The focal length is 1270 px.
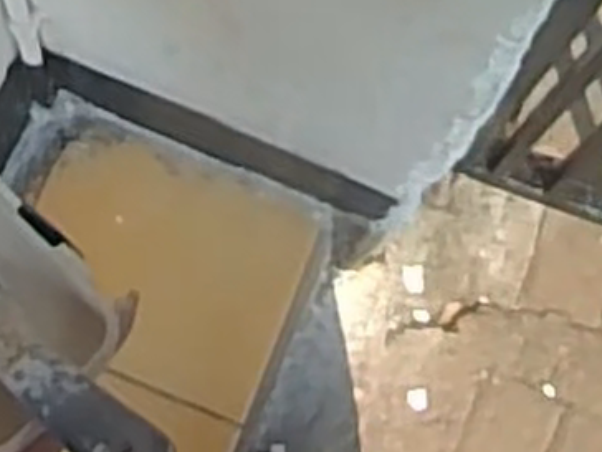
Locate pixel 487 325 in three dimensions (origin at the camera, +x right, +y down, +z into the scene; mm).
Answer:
(229, 122, 1609)

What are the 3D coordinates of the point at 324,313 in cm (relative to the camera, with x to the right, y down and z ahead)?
(2.8, 10.6, 156.0)

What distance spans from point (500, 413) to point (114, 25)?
0.735 meters

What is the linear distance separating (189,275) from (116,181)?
0.129m

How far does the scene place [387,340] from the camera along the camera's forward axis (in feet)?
5.151

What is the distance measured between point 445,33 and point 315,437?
795 mm

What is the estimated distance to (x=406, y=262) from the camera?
1.588 meters

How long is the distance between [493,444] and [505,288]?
0.638 ft

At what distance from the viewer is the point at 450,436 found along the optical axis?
5.176ft

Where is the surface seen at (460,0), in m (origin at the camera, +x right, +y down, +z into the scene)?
(0.101, -0.143, 0.812)

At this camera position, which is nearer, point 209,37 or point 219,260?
point 209,37

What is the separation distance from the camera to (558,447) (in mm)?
1578

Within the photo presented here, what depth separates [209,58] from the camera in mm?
1092

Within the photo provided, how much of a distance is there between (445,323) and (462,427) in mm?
126

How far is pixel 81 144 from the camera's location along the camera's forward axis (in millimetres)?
1351

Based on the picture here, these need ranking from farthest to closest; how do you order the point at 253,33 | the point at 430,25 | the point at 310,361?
the point at 310,361 → the point at 253,33 → the point at 430,25

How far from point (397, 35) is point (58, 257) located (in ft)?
1.228

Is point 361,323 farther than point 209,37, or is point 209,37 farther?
point 361,323

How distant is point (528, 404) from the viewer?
1587 millimetres

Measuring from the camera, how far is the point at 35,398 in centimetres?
56.3

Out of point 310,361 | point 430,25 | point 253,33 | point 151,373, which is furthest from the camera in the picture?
point 310,361

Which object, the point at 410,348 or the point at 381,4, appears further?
the point at 410,348

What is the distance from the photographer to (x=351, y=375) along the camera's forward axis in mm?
1558
